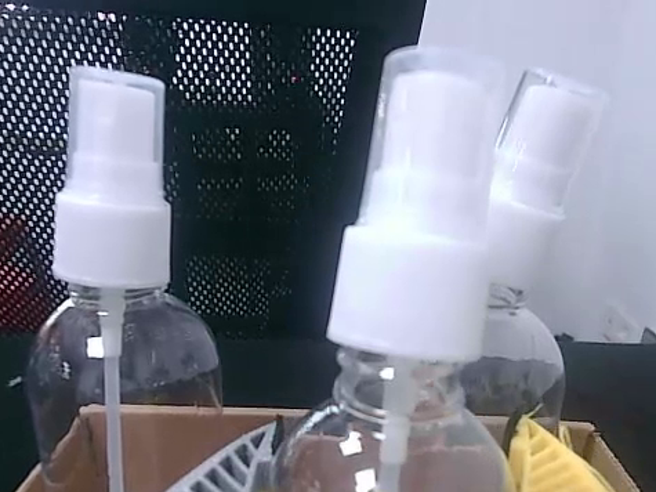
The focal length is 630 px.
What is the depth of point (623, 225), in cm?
143.2
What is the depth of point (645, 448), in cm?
30.0
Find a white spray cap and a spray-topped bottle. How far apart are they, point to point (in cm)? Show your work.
White spray cap: at (112, 210), depth ≈ 12.1 cm
Spray-topped bottle: at (533, 158), depth ≈ 11.7 cm
Gap in the image plane ≈ 8.0 cm
Depth gap = 12.1 - 11.7 = 0.4 cm
Distance = √(gap in the image plane² + depth gap²) = √(8.0² + 0.4²) = 8.0 cm
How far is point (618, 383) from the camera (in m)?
0.36
